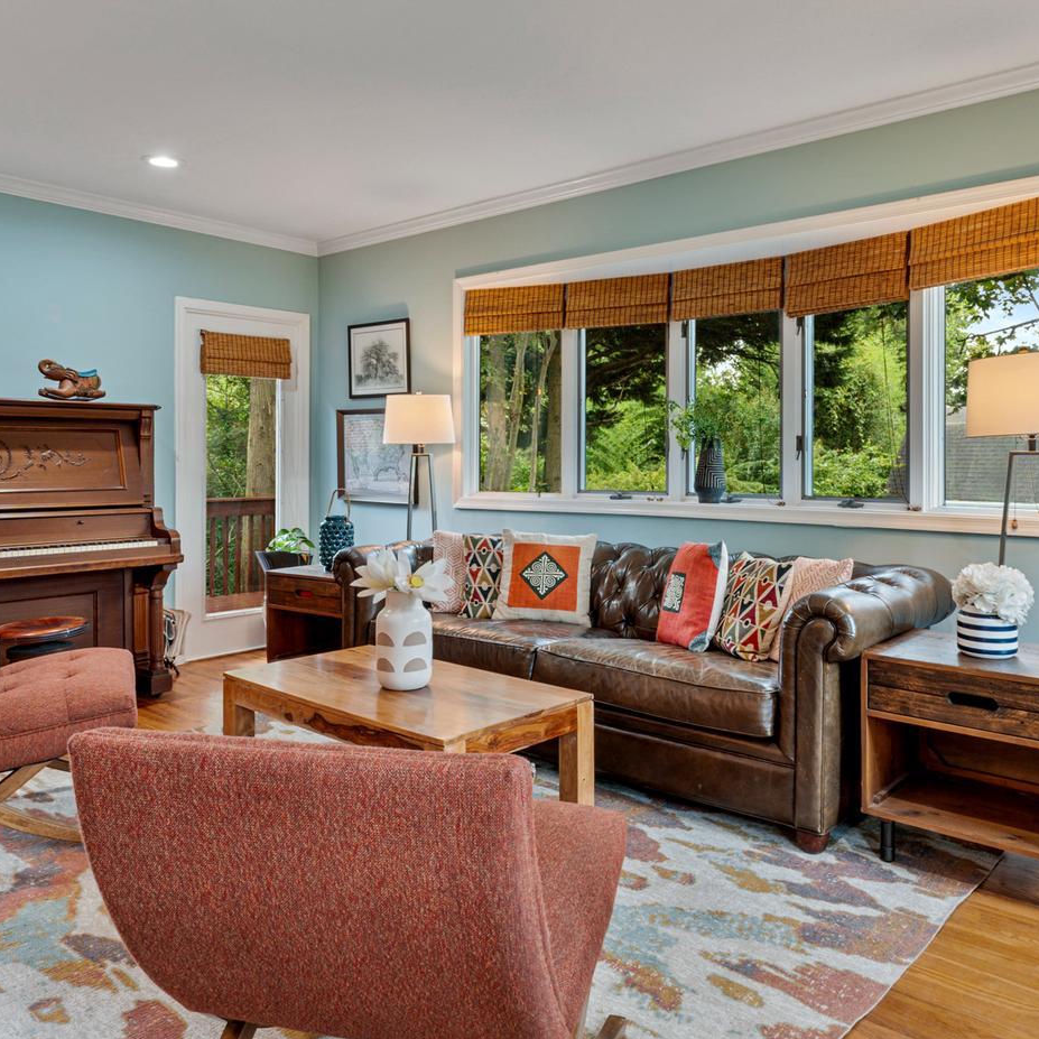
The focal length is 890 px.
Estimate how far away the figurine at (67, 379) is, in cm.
435.3
